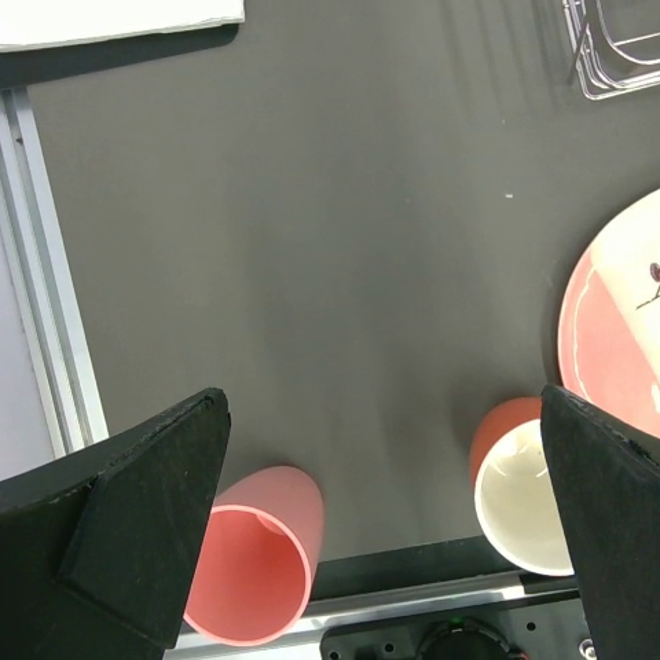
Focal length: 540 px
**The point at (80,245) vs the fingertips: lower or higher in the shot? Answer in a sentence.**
The point at (80,245) is higher in the shot.

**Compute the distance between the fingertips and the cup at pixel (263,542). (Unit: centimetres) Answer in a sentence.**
Measured from the fingertips, the cup at pixel (263,542) is 25.7 cm away.

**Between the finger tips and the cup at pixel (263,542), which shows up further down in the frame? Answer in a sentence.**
In the frame, the cup at pixel (263,542) appears further down.

